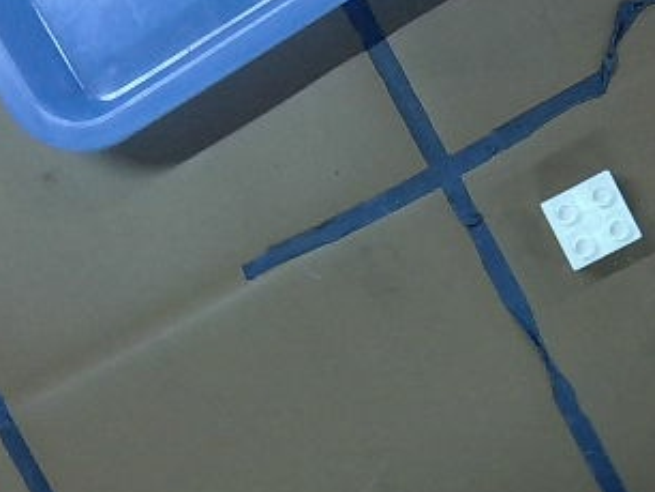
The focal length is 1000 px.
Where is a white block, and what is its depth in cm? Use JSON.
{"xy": [591, 219], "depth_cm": 41.0}
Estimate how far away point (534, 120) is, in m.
0.43
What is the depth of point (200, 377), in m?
0.45
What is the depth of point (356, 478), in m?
0.45
